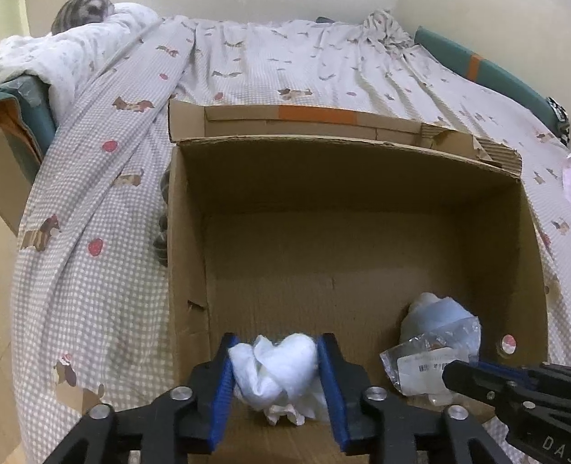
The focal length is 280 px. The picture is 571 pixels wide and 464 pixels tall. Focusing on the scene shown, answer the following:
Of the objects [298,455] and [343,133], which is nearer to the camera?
[298,455]

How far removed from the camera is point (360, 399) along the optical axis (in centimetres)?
7.1

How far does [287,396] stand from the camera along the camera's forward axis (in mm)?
98

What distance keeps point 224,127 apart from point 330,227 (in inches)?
6.76

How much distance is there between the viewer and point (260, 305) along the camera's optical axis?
8.61 inches

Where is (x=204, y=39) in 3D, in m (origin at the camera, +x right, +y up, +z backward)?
(-0.255, 0.643, -0.731)

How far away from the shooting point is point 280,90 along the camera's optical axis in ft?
1.78

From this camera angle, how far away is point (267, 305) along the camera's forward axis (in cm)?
22.0

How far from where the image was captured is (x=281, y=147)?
0.15 m

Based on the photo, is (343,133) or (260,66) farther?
(260,66)

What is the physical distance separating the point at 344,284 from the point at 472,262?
15.6 centimetres

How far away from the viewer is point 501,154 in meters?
0.22

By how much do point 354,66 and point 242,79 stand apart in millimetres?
450

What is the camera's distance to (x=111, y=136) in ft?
1.17

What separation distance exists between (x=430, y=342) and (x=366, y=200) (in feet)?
0.43

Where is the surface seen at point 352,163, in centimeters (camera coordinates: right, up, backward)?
(4.4, 4.6, -17.8)

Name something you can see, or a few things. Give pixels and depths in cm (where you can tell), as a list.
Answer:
- white soft cloth [281, 369]: 9.8 cm
- checked sheet [100, 213]: 29.5 cm
- open cardboard box [186, 249]

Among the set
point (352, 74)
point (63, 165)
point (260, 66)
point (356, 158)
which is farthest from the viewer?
point (352, 74)
